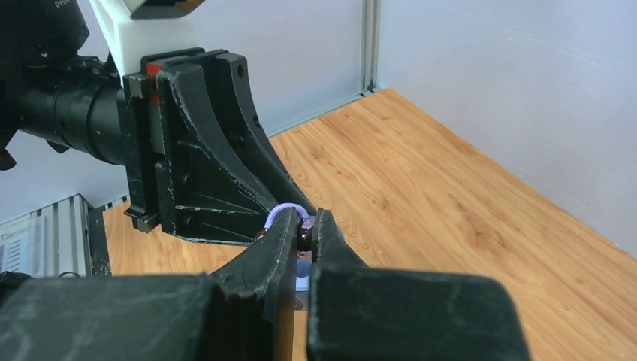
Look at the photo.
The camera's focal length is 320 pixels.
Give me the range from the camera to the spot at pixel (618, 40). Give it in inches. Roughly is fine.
15

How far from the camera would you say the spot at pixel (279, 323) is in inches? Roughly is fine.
3

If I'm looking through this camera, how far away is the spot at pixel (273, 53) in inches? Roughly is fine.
27

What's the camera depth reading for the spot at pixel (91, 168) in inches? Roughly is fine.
25

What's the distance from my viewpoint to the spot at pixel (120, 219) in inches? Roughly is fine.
24

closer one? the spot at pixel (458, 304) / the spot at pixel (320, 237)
spot at pixel (458, 304)

